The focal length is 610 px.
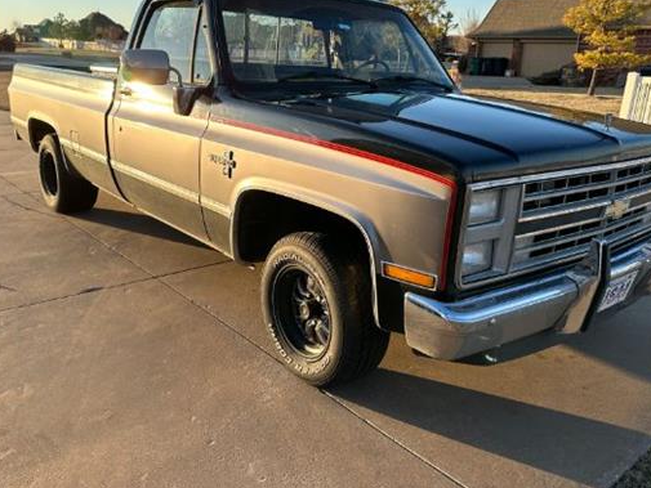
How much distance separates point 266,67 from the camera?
3539mm

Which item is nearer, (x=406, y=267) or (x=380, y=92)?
(x=406, y=267)

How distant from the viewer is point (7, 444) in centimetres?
259

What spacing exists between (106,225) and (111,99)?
1.54m

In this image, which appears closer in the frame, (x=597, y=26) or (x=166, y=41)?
(x=166, y=41)

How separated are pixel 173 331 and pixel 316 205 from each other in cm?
143

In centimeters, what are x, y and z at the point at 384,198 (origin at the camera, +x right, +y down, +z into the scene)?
(24, -18, 246)

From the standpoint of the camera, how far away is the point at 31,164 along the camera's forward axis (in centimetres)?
812

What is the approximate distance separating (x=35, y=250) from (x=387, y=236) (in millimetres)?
3524

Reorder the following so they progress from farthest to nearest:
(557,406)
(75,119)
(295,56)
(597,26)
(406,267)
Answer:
1. (597,26)
2. (75,119)
3. (295,56)
4. (557,406)
5. (406,267)

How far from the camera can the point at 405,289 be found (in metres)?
2.50

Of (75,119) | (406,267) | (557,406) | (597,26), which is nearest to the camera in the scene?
(406,267)

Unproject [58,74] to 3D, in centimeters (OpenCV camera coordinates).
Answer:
(-235, -150, 528)

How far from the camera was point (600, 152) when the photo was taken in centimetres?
272

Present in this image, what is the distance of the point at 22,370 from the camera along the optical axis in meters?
3.15

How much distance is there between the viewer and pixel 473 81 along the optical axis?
27.4m

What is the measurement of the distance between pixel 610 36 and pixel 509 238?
22730 mm

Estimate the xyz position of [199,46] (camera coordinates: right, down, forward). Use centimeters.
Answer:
(-76, -118, 360)

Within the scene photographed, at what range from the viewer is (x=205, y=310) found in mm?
3919

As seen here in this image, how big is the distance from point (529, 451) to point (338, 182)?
57.2 inches

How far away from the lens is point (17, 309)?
3.82 m

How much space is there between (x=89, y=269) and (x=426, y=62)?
113 inches

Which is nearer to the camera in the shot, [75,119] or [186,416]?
[186,416]
